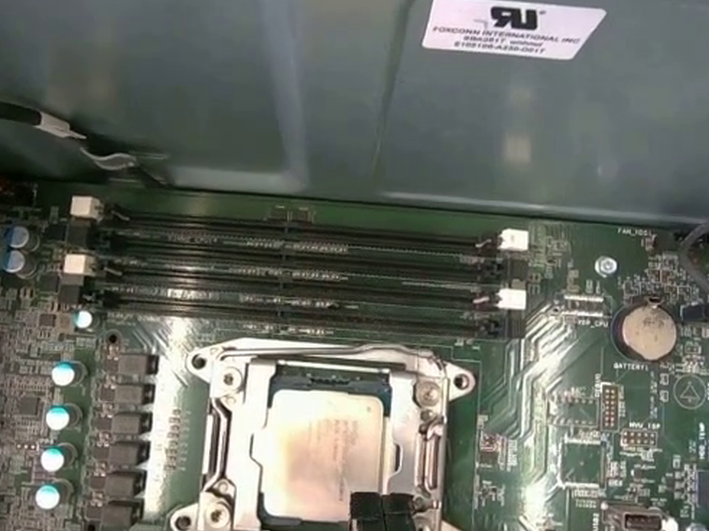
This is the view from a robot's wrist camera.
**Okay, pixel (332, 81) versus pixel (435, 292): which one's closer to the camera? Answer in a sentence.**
Between pixel (332, 81) and pixel (435, 292), the lens is nearest to pixel (332, 81).

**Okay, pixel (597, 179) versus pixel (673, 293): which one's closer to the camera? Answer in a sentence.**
Between pixel (597, 179) and pixel (673, 293), the lens is nearest to pixel (597, 179).

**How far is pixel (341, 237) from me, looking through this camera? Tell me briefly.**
The z-distance from the camera to pixel (341, 237) is 211 mm.

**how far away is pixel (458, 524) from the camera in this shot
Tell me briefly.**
The camera's distance to pixel (458, 524) comes out to 196 mm.

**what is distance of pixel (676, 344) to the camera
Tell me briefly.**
Judging by eye, pixel (676, 344) is 211 mm from the camera.

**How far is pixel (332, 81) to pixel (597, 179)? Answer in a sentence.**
Measured in 3D, the distance from pixel (332, 81) to pixel (597, 179) is 96 mm.

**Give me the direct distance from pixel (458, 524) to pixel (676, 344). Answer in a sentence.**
Measured point to point, pixel (458, 524) and pixel (676, 344) are 104 mm apart.

